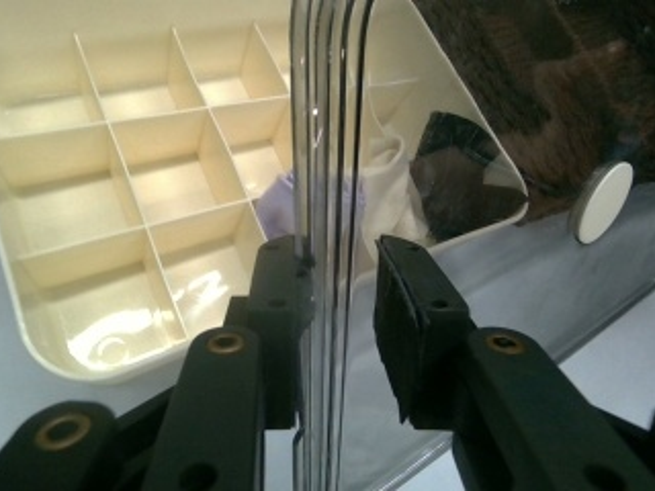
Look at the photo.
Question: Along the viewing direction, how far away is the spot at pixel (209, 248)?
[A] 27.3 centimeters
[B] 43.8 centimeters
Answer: A

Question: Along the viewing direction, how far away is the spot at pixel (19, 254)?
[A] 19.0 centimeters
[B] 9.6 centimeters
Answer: A

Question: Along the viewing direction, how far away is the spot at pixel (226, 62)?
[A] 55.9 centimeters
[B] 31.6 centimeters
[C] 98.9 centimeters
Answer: B

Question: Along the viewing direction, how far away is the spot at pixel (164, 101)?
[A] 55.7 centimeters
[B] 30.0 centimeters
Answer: B

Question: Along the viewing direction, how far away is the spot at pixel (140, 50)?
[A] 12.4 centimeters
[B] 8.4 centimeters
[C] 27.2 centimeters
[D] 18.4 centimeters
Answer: C

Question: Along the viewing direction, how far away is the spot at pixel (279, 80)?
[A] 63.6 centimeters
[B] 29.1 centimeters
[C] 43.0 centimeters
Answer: B

